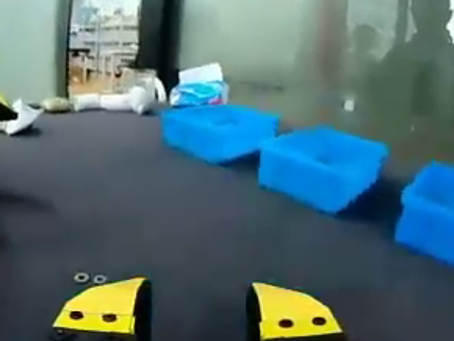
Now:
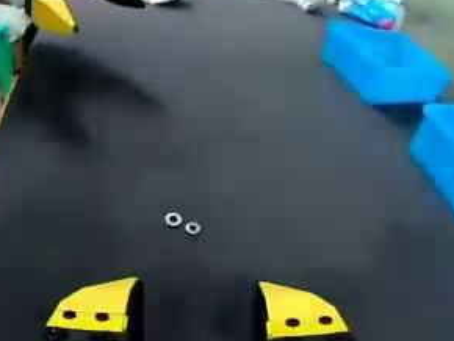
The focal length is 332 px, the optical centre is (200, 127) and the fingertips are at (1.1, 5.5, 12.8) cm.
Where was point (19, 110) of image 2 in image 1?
out of view
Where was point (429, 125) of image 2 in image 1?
[269, 155]
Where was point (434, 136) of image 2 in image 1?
[277, 162]
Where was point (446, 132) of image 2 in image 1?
[288, 155]
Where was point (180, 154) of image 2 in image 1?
[79, 235]
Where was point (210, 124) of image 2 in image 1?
[91, 209]
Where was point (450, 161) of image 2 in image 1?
[300, 175]
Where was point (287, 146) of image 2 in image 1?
[157, 209]
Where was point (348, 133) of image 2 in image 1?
[206, 190]
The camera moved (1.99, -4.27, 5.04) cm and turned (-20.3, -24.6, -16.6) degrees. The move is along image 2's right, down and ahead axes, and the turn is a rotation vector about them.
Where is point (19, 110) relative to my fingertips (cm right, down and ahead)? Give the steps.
In image 1: out of view, so can't triangulate
Depth by eye ~ 25.0 cm
Right of the camera ~ -15.2 cm
Down from the camera ~ -1.4 cm
Offset = (right, down, depth) - fingertips = (-15.2, -1.4, 25.0) - (1.1, 5.5, 12.8) = (-16.3, -6.9, 12.2) cm
Between the fingers? no
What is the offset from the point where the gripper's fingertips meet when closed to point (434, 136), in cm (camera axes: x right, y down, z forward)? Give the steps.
In image 1: (277, 162)
Lens distortion: significant, but it mostly cancels in the depth
Without the rotation = (277, 162) rotated by (20.3, 24.6, 16.6) degrees = (459, 87)
Disparity in y = 87 - 136 = -49 px
Pixels from centre = 87 - 127 = -40 px
Depth = (focal length * move down - pixels from centre * move ahead) / disparity = (332 * (-4.27) - (-40) * 5.04) / (-49) = (-1417.64 - (-201.6)) / (-49) = -1216.04 / (-49) = 24.8 cm
Right of the camera ~ 21.3 cm
Down from the camera ~ 0.9 cm
Offset = (right, down, depth) - fingertips = (21.3, 0.9, 24.8) - (1.1, 5.5, 12.8) = (20.2, -4.6, 12.0) cm
Between the fingers? no
